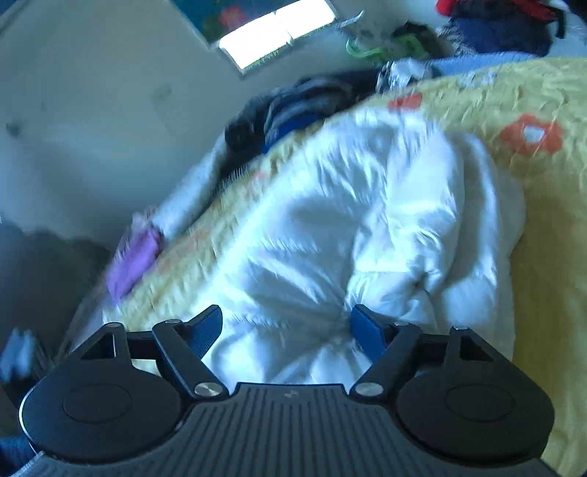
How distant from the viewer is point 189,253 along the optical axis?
0.63 metres

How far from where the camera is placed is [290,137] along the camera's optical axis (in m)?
0.67

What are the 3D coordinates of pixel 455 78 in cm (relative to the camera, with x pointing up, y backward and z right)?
(39.3, -46.4, 38.7)

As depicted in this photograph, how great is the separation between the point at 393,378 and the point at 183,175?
220.9 centimetres

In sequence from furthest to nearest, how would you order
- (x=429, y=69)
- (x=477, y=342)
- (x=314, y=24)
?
(x=314, y=24) > (x=429, y=69) > (x=477, y=342)

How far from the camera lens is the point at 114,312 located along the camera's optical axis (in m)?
0.72

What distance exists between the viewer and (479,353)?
65 mm

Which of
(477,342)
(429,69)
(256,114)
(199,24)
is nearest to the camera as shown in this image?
(477,342)

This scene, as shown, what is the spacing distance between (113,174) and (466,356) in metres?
2.36

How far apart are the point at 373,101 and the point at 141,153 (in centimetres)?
186.5

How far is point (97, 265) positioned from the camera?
5.805 feet

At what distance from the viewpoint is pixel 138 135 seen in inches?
69.73

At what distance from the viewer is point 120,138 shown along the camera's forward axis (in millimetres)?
1727

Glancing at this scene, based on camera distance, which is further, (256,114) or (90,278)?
(90,278)

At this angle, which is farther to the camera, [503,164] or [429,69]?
[429,69]

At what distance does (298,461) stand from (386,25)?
114.73 inches

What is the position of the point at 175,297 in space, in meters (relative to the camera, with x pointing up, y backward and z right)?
(-0.097, -0.481, -0.218)

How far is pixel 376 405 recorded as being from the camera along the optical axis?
0.170 feet

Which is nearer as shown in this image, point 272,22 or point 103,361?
point 103,361

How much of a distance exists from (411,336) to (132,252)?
41.44 inches

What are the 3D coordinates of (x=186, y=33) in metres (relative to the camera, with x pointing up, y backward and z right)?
(1.654, -1.541, -0.804)

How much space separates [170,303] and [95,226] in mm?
2045

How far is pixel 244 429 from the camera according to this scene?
0.148ft
